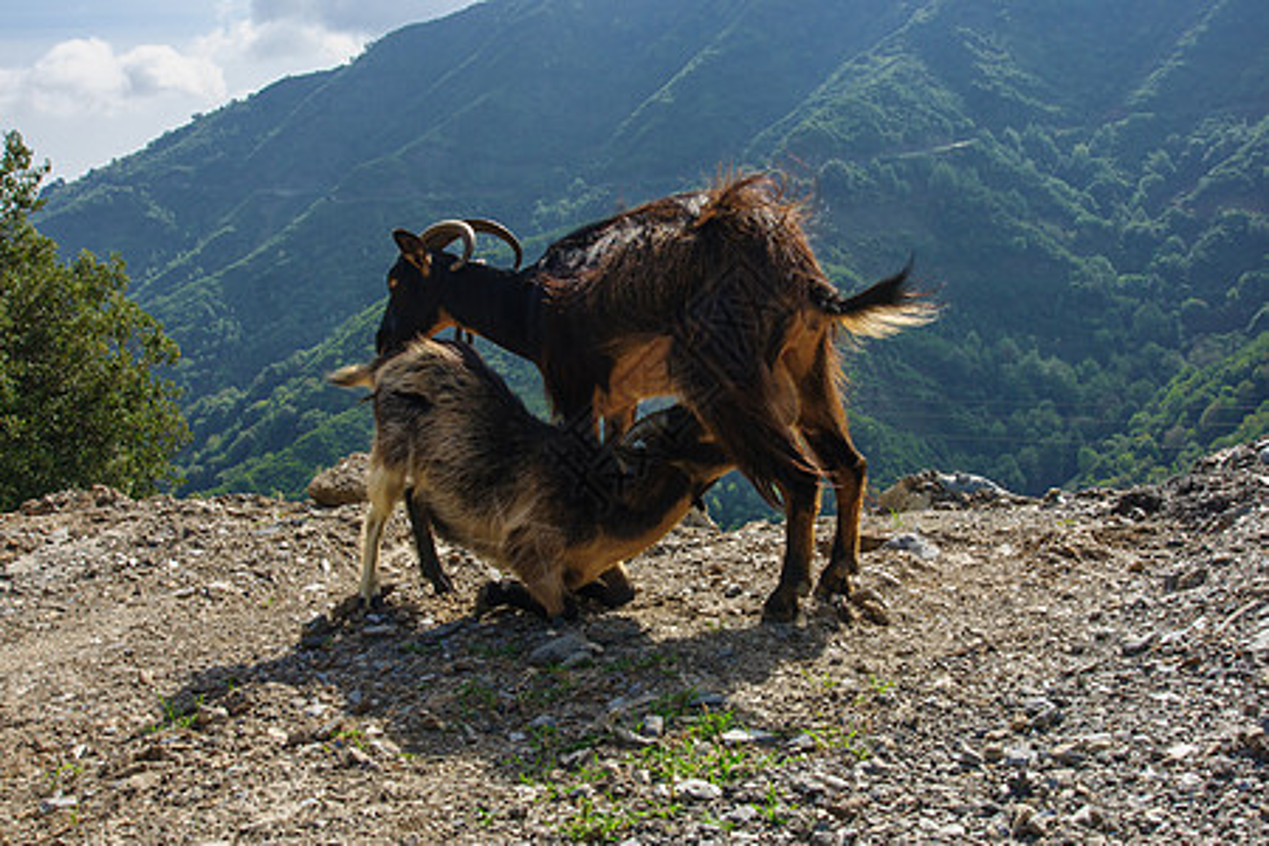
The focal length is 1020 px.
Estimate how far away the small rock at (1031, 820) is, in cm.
279.1
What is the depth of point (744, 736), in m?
3.718
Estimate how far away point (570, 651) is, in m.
4.723
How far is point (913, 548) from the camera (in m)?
6.090
